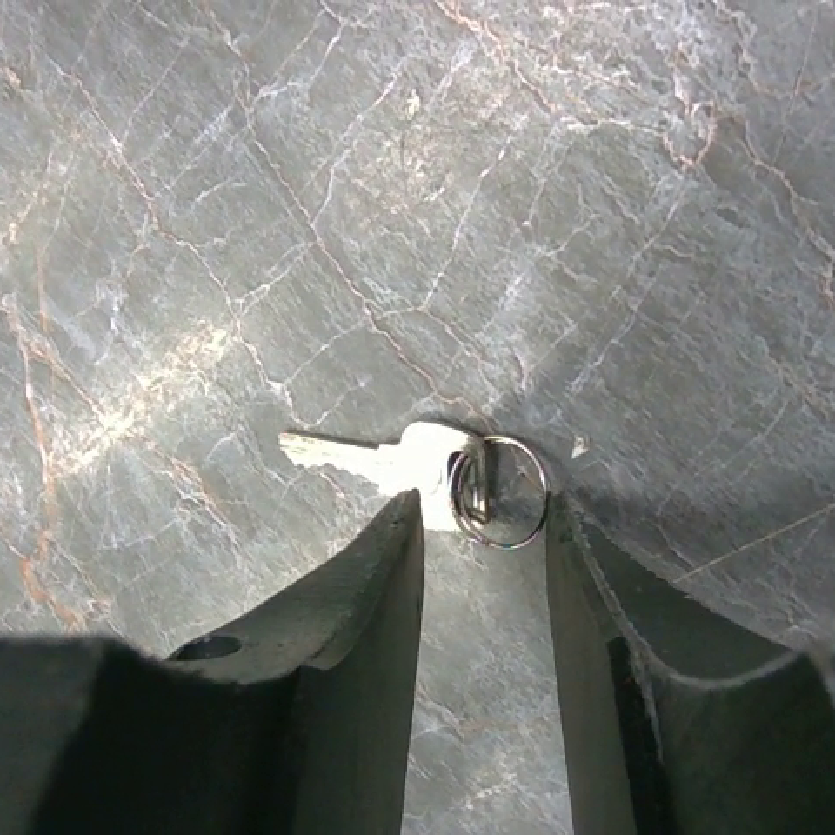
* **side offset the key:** 1.7cm to the left.
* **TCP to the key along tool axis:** 1.4cm.
